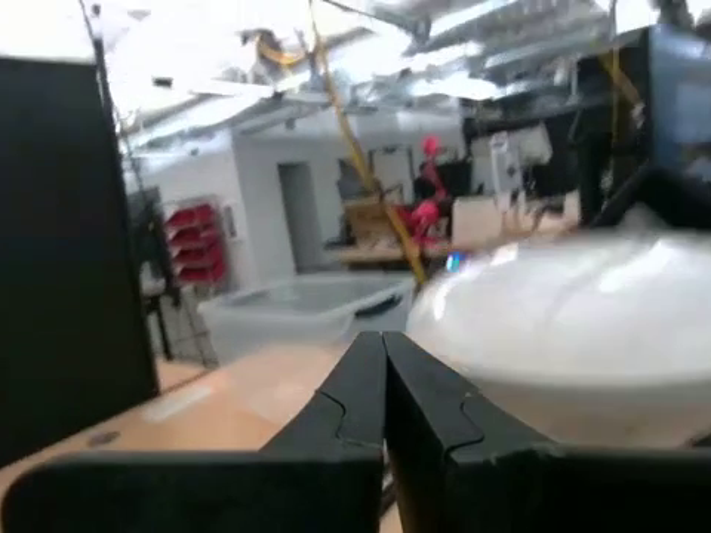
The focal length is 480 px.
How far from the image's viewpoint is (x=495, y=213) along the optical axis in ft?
7.28

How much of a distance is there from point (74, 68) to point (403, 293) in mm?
814

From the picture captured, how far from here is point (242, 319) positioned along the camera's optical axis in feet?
3.32

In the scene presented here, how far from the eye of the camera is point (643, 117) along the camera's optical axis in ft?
2.74

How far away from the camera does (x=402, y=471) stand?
8.6cm

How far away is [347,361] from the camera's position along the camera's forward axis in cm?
8.5

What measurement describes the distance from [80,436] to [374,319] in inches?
30.06

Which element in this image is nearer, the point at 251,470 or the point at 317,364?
the point at 251,470

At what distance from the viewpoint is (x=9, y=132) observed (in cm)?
91.0

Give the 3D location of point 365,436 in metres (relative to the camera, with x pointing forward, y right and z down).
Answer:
(0.060, 0.001, 0.021)

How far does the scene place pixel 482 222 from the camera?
2.23 meters

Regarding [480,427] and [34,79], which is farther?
[34,79]

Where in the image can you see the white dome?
[622,333]

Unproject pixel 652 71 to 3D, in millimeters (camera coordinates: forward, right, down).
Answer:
(819, 503, -330)

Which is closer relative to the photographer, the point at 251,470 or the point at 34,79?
the point at 251,470

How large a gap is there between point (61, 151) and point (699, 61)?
1.29 m

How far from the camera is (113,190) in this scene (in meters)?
1.05
